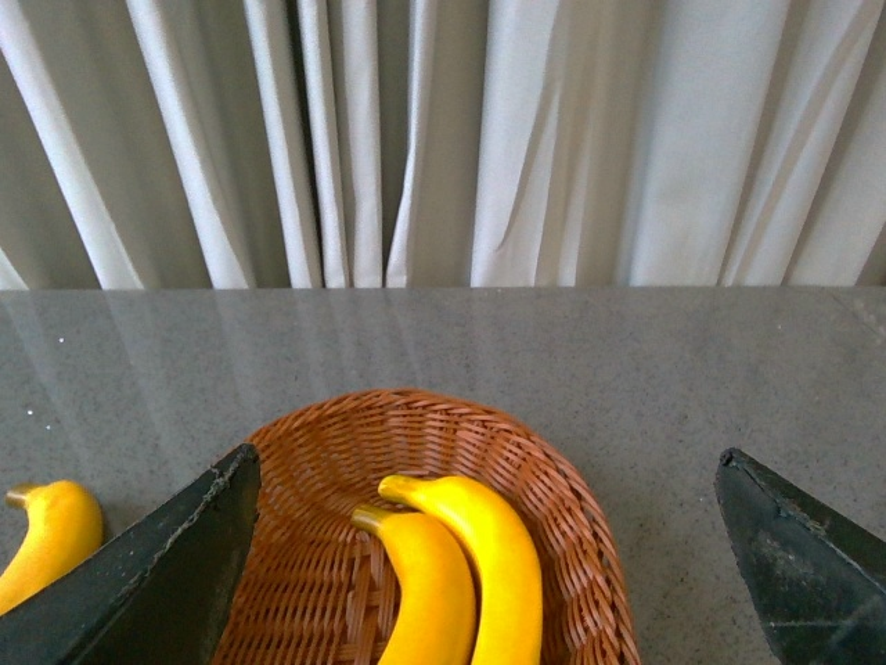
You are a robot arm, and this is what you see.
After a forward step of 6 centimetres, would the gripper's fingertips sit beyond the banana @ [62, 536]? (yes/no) No
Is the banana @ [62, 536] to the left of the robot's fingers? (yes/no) Yes
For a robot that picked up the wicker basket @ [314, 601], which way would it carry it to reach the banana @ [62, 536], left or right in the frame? left
